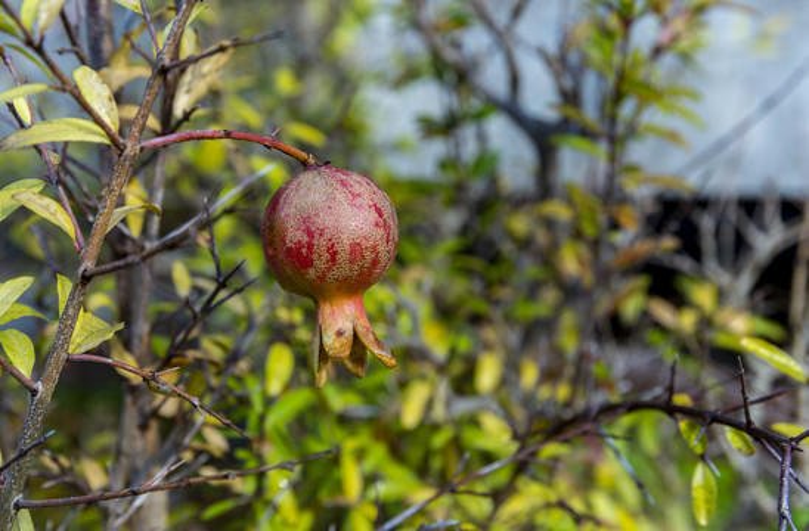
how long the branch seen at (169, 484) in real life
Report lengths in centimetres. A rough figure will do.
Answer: about 11 centimeters
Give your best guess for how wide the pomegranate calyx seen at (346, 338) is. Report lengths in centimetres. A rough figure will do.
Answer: about 3 centimeters
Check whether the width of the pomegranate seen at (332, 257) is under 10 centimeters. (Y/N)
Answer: Y
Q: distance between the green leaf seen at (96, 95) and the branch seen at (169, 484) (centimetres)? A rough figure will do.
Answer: about 13 centimeters
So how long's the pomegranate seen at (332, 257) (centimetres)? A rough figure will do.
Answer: about 7 centimeters
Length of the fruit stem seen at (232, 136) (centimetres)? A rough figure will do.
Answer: about 6 centimeters
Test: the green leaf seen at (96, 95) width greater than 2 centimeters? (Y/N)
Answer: N
